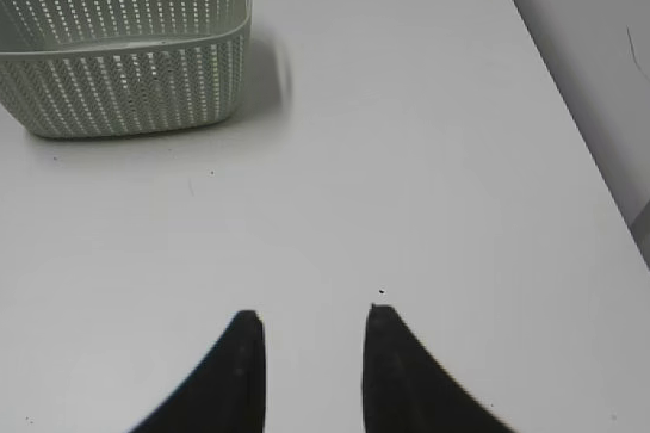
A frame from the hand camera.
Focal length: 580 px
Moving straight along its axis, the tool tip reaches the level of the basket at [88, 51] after 12in.
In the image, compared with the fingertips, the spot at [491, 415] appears lower.
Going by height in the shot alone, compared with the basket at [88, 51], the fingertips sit lower.
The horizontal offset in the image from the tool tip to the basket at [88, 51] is 6in to the left.
